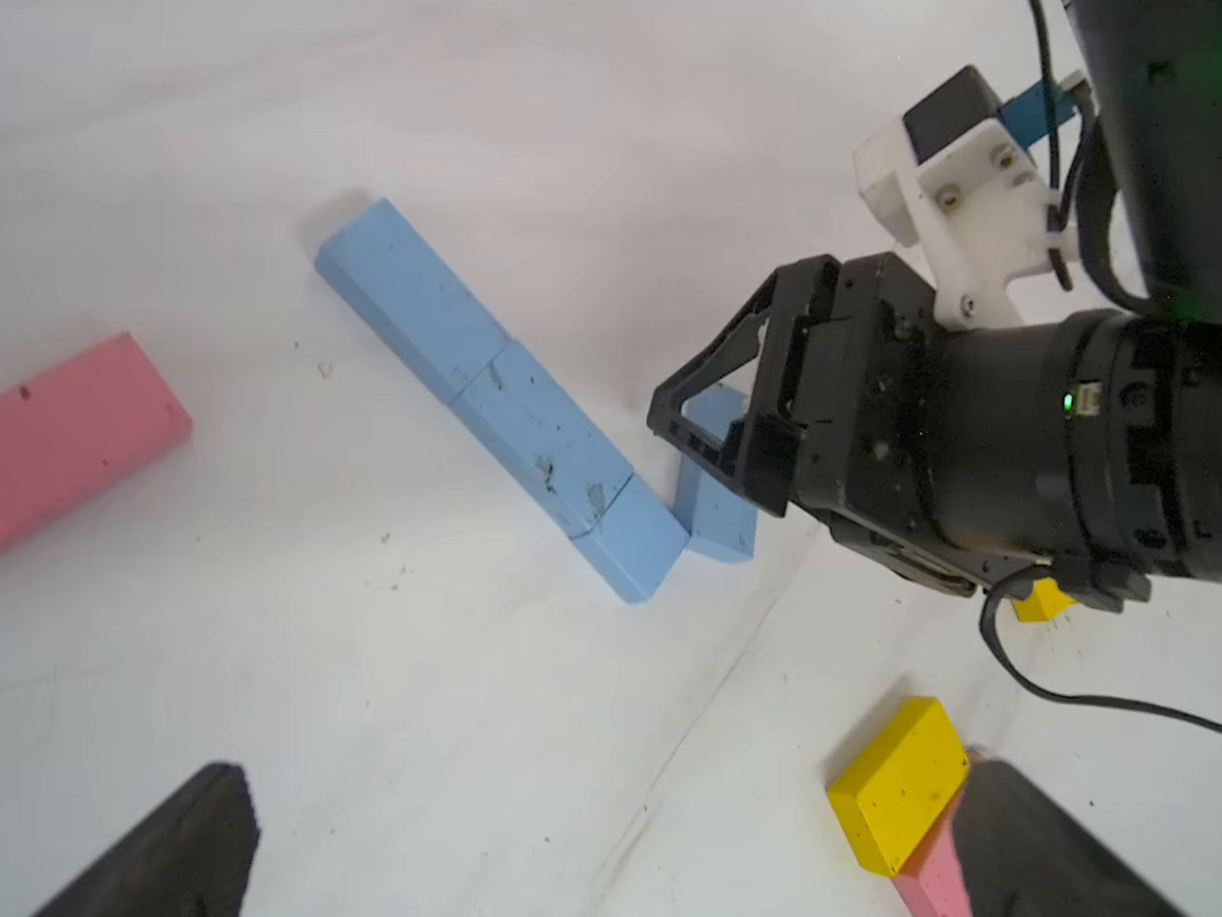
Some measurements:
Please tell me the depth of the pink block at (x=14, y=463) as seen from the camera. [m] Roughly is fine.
In camera coordinates, the pink block at (x=14, y=463) has a depth of 0.17 m.
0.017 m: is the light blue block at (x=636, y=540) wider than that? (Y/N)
Y.
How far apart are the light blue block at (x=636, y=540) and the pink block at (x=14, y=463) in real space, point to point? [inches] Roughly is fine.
The light blue block at (x=636, y=540) and the pink block at (x=14, y=463) sit about 7 in from each other.
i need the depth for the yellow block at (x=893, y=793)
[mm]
The yellow block at (x=893, y=793) has a depth from the camera of 273 mm.
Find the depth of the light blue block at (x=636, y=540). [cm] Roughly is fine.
In camera coordinates, the light blue block at (x=636, y=540) has a depth of 25 cm.
